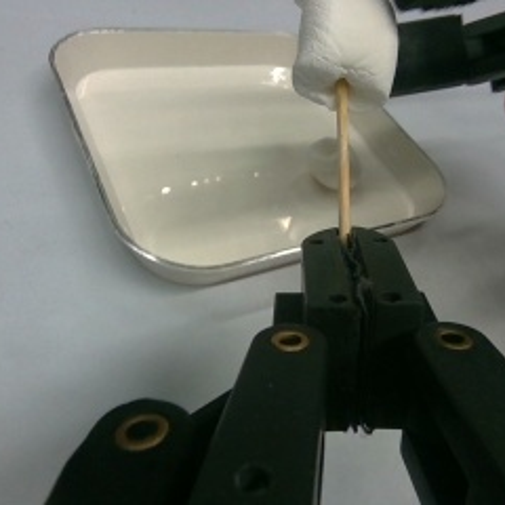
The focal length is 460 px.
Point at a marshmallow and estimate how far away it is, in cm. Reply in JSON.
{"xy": [344, 51], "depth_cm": 14.2}
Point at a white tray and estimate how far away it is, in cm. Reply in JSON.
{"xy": [114, 224], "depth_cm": 15.0}
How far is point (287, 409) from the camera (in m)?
0.06
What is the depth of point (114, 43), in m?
0.22
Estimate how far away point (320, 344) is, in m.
0.07
